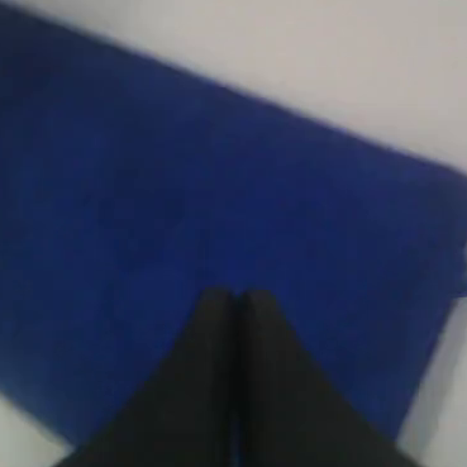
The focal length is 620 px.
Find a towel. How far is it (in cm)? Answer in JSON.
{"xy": [147, 172], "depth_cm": 28.8}
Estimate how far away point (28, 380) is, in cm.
26.7
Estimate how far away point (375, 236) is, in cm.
25.5
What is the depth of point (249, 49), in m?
0.313
